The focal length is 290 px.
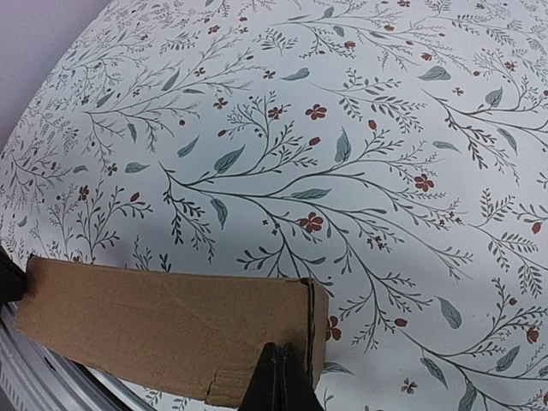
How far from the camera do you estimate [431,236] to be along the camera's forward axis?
18.1 cm

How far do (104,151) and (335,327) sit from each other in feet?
0.950

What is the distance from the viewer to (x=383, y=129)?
0.217m

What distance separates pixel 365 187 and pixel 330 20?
0.204m

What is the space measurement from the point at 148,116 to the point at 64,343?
0.796ft

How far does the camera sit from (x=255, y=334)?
0.329ft

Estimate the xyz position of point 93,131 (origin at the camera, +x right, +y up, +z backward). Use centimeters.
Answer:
(-22.4, 9.0, -30.6)

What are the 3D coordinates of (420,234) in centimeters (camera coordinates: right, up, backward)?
(10.0, -2.1, -18.4)

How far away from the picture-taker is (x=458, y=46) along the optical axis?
0.752 ft

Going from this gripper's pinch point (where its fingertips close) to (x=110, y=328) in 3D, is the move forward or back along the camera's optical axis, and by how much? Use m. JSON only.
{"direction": "forward", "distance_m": 0.018}

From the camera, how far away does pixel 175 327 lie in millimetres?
106

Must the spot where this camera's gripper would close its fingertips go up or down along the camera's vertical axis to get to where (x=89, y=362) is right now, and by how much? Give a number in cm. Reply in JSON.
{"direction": "down", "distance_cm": 2.3}

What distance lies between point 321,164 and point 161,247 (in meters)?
0.145

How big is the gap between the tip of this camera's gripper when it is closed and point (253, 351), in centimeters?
1.0

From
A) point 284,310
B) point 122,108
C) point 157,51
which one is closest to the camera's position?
point 284,310

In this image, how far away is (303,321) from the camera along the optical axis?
99 millimetres

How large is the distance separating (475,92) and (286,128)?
0.586ft

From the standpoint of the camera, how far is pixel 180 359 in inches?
3.94

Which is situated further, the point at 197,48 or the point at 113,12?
the point at 113,12

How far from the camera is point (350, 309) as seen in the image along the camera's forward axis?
17.8 centimetres

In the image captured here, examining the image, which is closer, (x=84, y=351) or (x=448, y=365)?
(x=84, y=351)

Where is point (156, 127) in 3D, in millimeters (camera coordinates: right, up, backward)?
(-122, 79, -276)

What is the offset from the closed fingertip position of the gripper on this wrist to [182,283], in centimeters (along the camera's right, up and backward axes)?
(-4.0, 1.9, -2.1)

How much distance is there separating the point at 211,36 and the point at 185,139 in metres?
0.156

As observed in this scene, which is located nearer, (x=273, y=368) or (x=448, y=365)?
(x=273, y=368)

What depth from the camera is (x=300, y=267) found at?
0.642ft

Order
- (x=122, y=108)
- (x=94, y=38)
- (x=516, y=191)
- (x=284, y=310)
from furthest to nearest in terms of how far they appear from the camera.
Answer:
(x=94, y=38) → (x=122, y=108) → (x=516, y=191) → (x=284, y=310)
